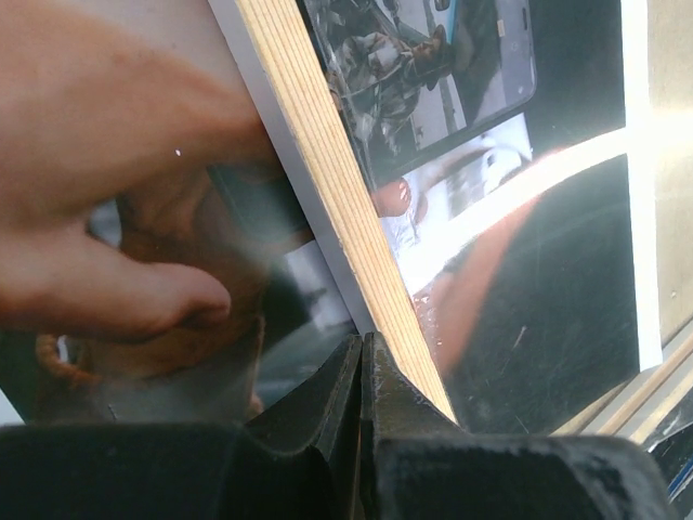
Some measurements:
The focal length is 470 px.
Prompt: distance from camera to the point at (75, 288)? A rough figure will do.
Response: 5 in

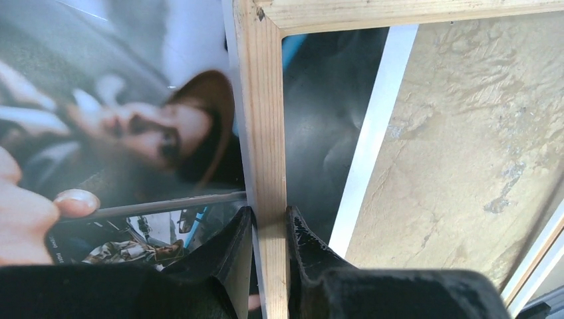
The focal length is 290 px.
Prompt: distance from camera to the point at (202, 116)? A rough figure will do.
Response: 5 in

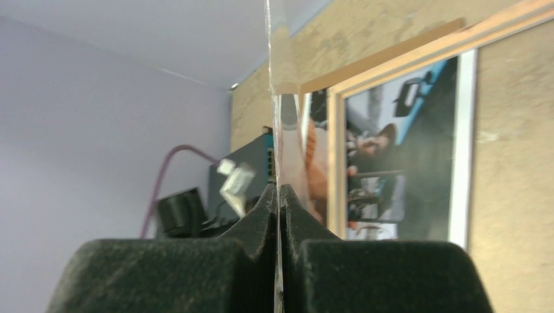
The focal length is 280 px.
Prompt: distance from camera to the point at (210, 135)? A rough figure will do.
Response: 33 in

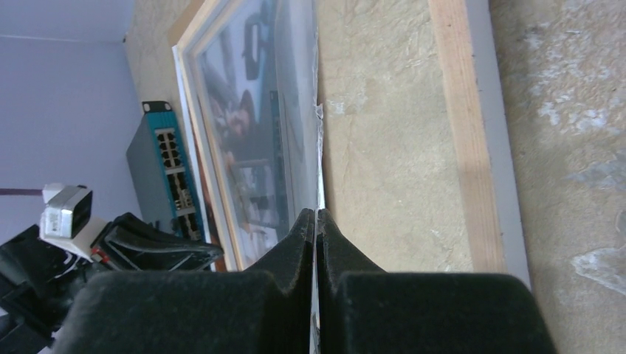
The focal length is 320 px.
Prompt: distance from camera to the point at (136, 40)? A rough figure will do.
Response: 24 in

